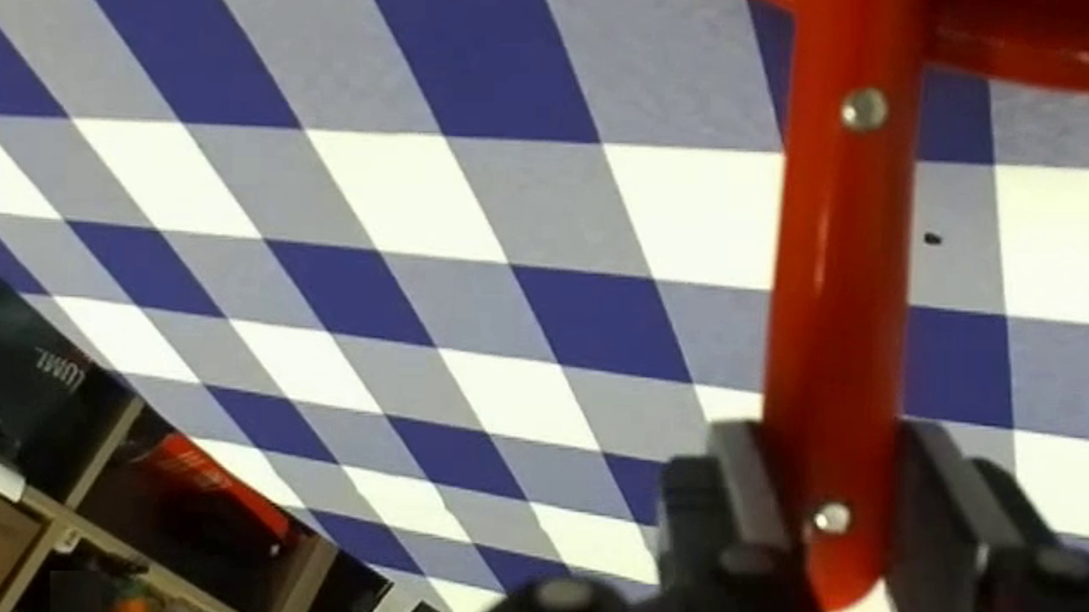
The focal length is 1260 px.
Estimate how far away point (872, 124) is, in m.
0.15
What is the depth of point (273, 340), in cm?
41.6
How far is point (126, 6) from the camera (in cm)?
29.7
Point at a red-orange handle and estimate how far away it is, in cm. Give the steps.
Position in the image: (850, 209)
Edge pixels: (782, 171), (913, 180)
Size in pixels = √((913 - 782)² + (180 - 171)²) = 131 px
True size ≈ 1.6 cm
Distance = focal length × true size / size in pixels = 1260 × 1.6 / 131 = 15.4 cm
